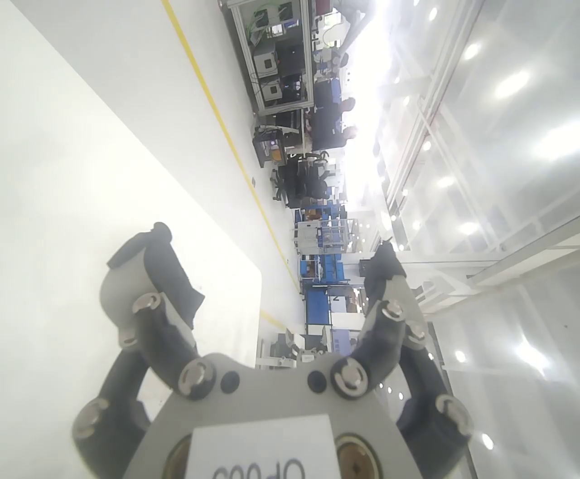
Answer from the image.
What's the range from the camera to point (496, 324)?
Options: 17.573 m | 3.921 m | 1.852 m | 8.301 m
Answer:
3.921 m
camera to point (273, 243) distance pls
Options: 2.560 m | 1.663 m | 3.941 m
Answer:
3.941 m
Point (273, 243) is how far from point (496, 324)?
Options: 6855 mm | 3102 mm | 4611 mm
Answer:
4611 mm
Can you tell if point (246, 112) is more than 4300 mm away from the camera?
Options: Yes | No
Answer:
No
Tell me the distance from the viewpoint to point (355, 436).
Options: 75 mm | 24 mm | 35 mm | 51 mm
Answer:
51 mm
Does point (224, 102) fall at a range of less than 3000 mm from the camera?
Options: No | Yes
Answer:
Yes
